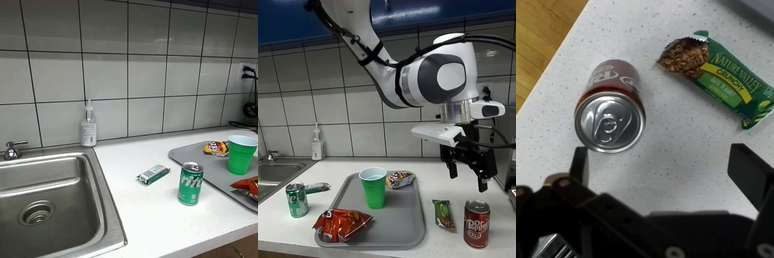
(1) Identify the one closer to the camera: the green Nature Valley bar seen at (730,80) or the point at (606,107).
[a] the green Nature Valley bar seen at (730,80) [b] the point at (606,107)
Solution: b
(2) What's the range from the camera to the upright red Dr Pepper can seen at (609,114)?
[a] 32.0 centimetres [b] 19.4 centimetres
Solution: b
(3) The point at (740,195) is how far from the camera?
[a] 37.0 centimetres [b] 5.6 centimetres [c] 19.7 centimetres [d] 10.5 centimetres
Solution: a
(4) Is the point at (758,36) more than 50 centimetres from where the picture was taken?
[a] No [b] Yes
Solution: a
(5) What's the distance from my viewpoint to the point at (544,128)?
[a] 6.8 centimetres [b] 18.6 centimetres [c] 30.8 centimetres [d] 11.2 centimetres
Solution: c
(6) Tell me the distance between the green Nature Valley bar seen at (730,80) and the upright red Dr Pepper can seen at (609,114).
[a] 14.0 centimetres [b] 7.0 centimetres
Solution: a
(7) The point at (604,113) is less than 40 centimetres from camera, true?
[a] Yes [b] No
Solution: a
